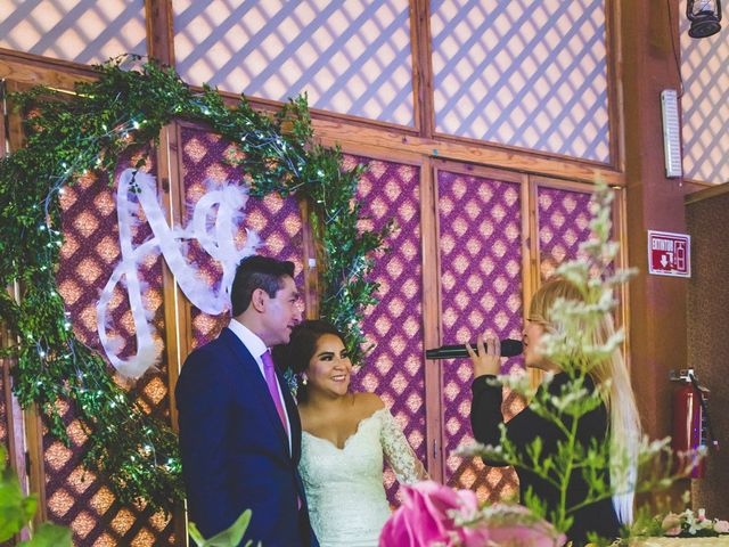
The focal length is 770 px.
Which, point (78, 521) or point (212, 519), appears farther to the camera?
point (78, 521)

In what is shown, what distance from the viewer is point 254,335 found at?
6.96 ft

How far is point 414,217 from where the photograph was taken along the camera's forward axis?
3436 mm

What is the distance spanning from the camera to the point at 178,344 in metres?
2.71

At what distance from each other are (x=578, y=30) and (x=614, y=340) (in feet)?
12.9

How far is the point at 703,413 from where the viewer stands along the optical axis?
13.2 feet

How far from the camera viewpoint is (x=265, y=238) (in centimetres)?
300

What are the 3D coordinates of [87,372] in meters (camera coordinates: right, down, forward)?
(-0.85, 0.30, 2.37)

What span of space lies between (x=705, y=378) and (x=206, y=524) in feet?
10.9

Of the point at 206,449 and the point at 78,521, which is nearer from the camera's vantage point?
the point at 206,449

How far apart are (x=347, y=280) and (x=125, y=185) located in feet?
2.91

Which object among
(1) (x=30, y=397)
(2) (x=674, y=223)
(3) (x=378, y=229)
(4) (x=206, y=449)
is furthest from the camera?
(2) (x=674, y=223)

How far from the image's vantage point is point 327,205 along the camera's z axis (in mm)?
2973

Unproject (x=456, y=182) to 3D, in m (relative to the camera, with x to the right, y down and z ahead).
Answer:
(0.43, -0.42, 3.59)

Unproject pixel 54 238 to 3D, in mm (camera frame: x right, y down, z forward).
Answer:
(-939, -105, 2330)

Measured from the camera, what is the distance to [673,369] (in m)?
4.16

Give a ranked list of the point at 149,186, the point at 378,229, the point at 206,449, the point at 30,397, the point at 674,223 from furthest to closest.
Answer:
the point at 674,223 → the point at 378,229 → the point at 149,186 → the point at 30,397 → the point at 206,449

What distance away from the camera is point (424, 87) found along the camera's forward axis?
3.50 metres

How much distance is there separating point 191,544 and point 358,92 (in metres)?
1.93

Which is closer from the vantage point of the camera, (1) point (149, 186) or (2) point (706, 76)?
(1) point (149, 186)

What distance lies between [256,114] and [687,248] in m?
2.66

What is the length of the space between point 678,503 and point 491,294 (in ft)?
4.46

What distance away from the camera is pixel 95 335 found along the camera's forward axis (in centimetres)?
255
